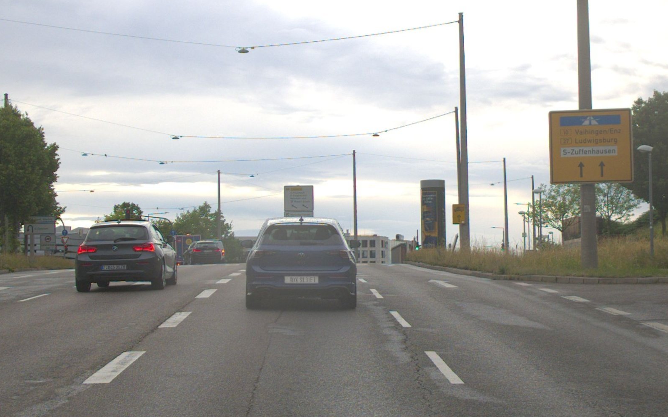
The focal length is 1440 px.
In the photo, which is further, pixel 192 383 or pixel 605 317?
pixel 605 317

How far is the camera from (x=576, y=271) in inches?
1246

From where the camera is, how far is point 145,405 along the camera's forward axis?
37.7ft

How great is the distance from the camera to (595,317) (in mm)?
20540

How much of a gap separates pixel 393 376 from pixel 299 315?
27.0ft

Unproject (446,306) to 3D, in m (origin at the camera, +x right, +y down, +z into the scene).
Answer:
(1.82, 1.58, 23.37)

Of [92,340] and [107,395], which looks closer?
[107,395]

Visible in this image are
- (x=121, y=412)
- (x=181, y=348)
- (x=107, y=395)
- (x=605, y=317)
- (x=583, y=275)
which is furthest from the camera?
(x=583, y=275)

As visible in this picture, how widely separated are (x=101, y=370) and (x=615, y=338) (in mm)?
6674

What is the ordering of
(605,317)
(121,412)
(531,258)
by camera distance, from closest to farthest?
1. (121,412)
2. (605,317)
3. (531,258)

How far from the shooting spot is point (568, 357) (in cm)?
1516

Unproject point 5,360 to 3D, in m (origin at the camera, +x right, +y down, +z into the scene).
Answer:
(-3.49, 1.61, 15.35)

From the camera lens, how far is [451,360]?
14.8 meters

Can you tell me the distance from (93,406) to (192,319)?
30.2ft

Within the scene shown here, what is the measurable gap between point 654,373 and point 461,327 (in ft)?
18.6

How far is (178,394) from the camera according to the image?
12.1 metres

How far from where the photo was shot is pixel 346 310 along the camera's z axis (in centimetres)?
2181

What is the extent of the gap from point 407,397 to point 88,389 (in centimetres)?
275

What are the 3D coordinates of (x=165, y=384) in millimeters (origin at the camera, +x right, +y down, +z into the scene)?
(-1508, 1562, 12876)

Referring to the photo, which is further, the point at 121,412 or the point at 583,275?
the point at 583,275

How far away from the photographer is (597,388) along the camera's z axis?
41.4 ft

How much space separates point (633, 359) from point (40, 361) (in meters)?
6.22

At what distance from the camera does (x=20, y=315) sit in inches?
874
